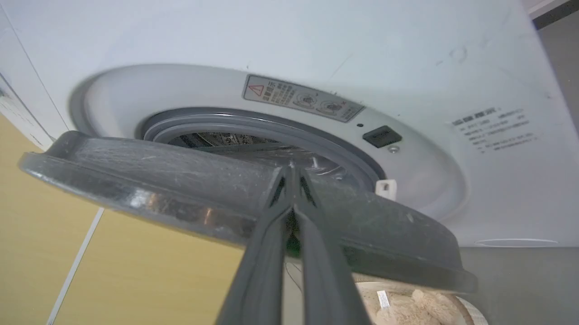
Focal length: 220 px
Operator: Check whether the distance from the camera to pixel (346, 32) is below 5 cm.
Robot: no
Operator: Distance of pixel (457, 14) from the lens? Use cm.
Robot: 7.3 cm
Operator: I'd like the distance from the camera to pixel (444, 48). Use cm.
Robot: 8.4 cm
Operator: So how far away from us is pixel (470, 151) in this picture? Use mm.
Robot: 143 mm
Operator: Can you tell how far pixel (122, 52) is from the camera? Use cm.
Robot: 11.7 cm
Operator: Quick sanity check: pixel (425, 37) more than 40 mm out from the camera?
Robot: yes
